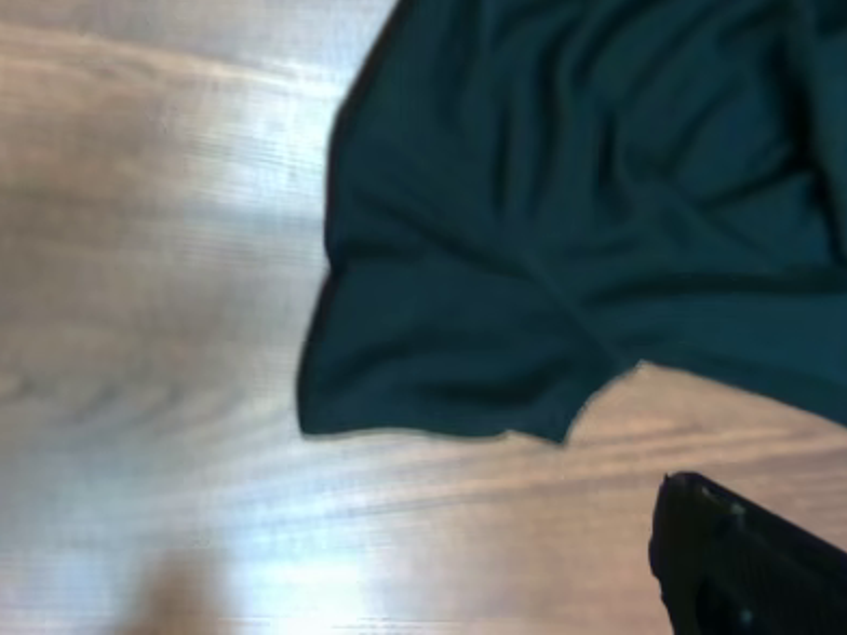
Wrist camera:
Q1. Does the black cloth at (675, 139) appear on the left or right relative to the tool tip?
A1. right

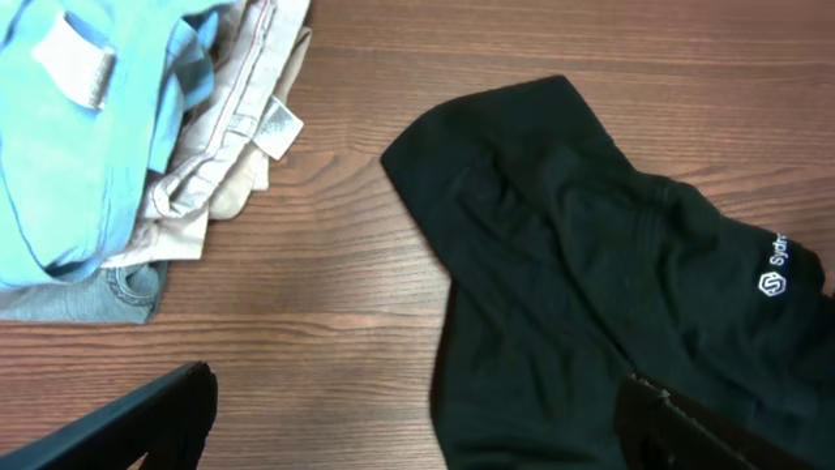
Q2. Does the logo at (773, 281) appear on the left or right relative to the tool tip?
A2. right

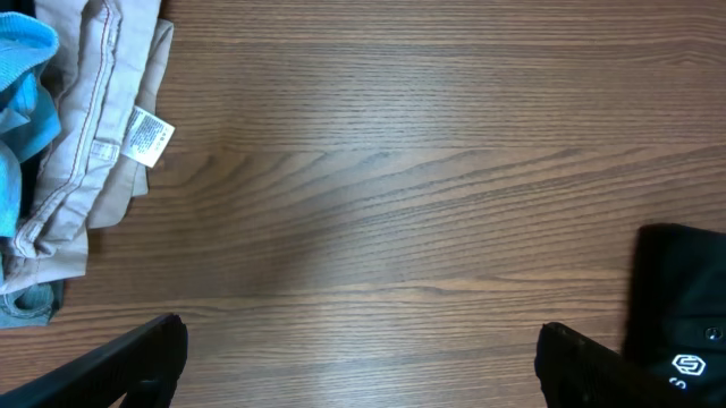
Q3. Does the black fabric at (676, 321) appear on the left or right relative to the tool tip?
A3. right

